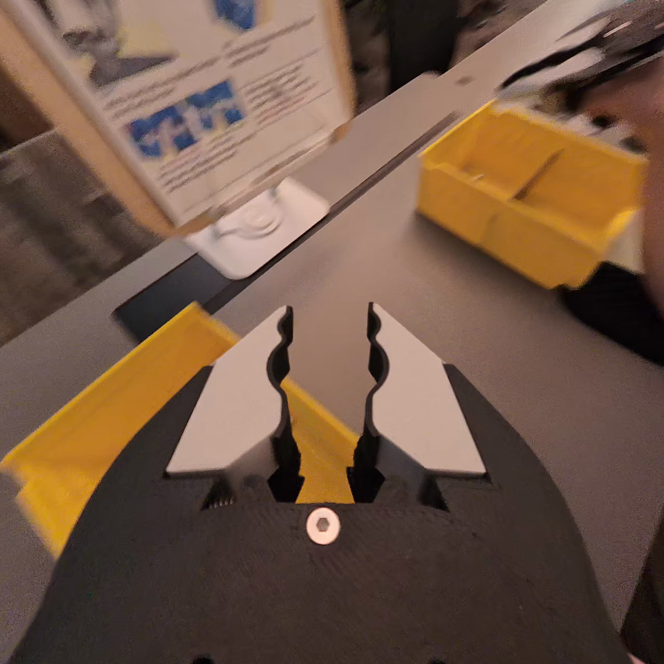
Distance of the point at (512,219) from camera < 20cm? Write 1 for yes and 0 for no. 0
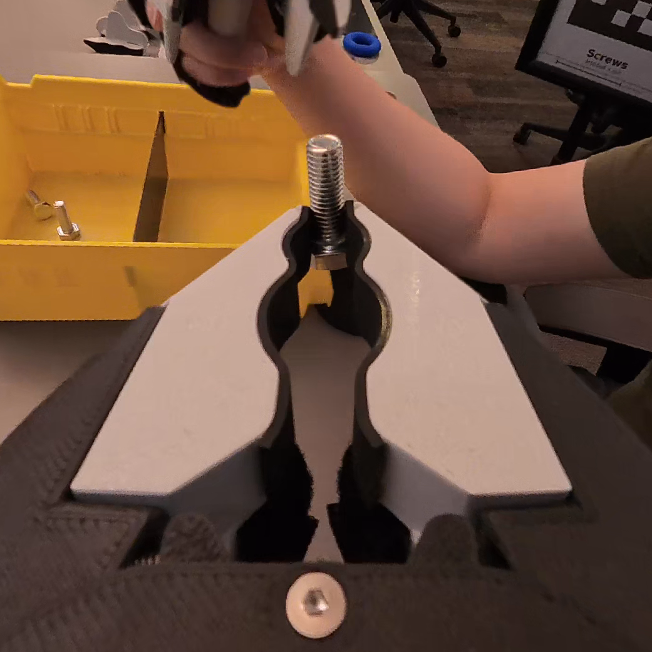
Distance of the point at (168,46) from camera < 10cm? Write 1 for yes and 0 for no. 0
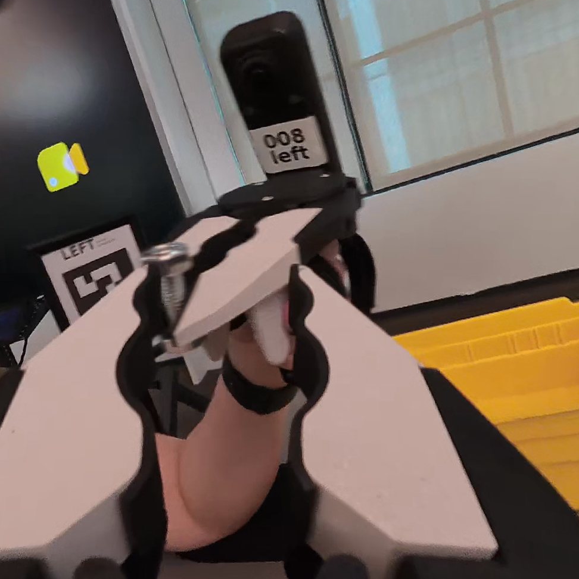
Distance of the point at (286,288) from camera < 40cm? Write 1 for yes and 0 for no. 1
